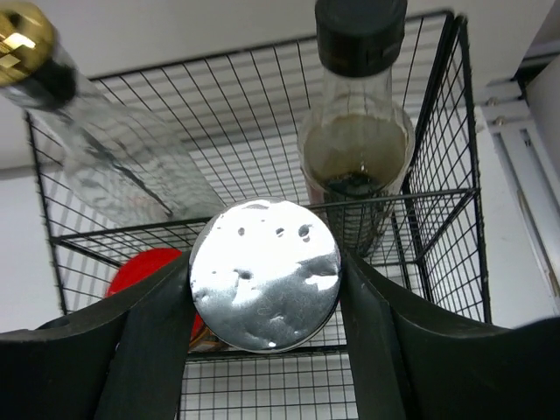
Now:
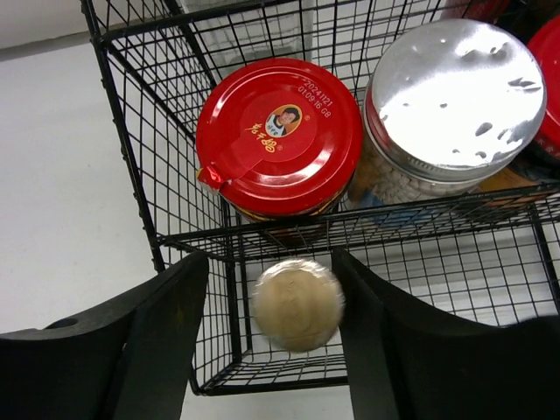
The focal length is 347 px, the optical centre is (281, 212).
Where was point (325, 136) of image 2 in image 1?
hidden
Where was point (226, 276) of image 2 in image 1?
hidden
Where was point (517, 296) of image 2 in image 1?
hidden
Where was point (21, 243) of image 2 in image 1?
[15, 325]
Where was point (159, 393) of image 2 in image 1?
on the gripper
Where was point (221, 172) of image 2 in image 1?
hidden
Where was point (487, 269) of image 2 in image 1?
hidden
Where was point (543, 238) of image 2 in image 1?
hidden
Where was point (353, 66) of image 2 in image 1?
hidden
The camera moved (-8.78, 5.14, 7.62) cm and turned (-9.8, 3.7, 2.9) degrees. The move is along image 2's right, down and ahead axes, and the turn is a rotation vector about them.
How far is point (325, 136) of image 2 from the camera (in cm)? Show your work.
Match in image 1: hidden, so can't triangulate
Depth by eye ≈ 12.8 cm
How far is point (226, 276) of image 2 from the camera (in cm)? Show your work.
Match in image 1: hidden, so can't triangulate
Depth by eye ≈ 28.9 cm
